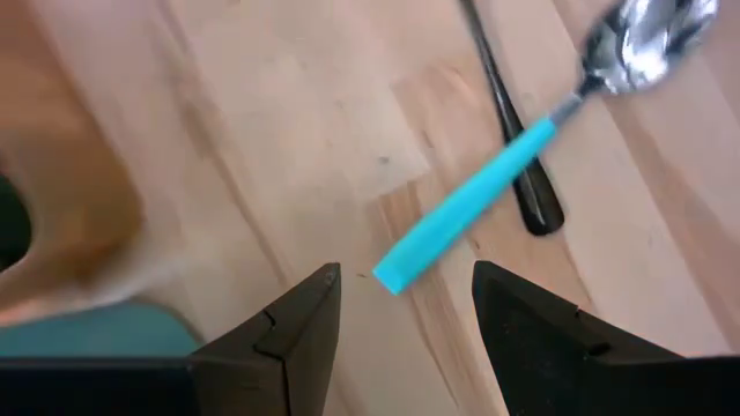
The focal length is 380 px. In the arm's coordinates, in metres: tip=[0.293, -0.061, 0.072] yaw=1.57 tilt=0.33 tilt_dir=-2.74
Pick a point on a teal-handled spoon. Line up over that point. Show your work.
Teal-handled spoon: at (463, 214)
Spot straight below the gripper: (415, 244)
Error right in the image ≈ 0.023 m
Error up in the image ≈ 0.015 m
Image right, in the arm's axes = (cos(yaw), sin(yaw)) = (cos(1.57), sin(1.57)) = (0.001, 1.000)
Image up, in the arm's axes = (-sin(yaw), cos(yaw)) = (-1.000, 0.001)
Move = error right × image right + error up × image up = 0.023 × (0.001, 1.000) + 0.015 × (-1.000, 0.001) = (-0.015, 0.023) m
Goal = tip + move = (0.293, -0.061) + (-0.015, 0.023) = (0.278, -0.038) m
Length of the move = √((-0.015)² + 0.023²) = 0.027 m
Lined up already (within 0.02 m)? 0.027 ≥ 0.02, so no
